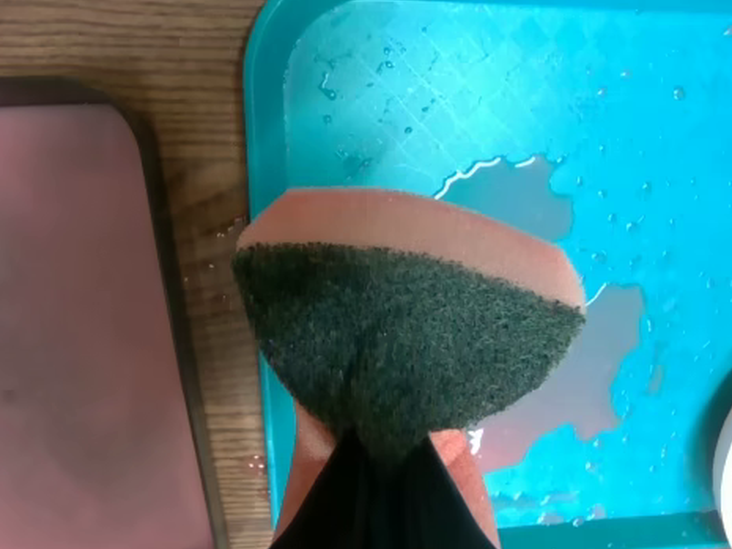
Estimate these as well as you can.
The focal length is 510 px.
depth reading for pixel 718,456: 277 millimetres
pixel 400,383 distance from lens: 84 millimetres
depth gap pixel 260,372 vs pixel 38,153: 42 millimetres
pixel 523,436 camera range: 275 millimetres
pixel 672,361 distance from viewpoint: 266 millimetres
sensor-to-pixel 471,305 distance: 82 millimetres
